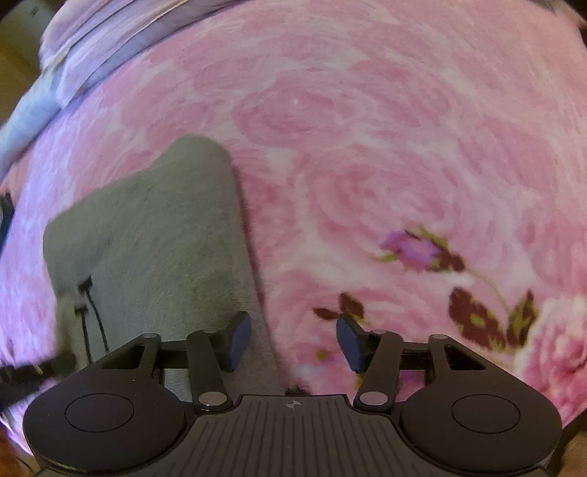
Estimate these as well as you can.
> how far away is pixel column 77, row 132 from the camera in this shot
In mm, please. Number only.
367
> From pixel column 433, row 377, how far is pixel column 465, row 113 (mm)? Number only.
226
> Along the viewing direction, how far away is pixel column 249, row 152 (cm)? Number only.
24.3
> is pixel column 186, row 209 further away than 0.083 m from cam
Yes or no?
Yes
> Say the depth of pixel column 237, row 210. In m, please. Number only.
0.182
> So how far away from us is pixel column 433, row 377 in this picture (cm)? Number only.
6.4
